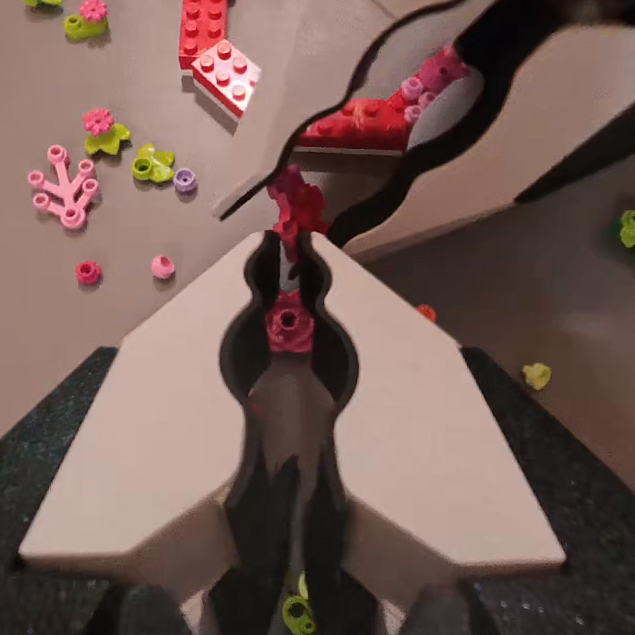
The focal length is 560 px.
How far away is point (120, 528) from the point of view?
0.07 metres

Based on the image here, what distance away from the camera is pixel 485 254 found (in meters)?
0.19

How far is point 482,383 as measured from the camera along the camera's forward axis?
9.0cm

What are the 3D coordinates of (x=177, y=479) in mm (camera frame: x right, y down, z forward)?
(-18, 21, 73)

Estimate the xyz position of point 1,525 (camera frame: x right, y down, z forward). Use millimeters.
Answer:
(-38, 25, 66)

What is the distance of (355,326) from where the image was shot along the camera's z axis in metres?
0.10

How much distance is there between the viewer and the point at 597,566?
66mm

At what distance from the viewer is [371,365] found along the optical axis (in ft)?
0.30

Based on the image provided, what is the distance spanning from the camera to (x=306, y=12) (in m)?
0.12

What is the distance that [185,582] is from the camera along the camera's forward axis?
70 mm

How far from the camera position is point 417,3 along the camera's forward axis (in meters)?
0.12

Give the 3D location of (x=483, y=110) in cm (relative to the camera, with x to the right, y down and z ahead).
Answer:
(4.0, -5.1, 13.7)
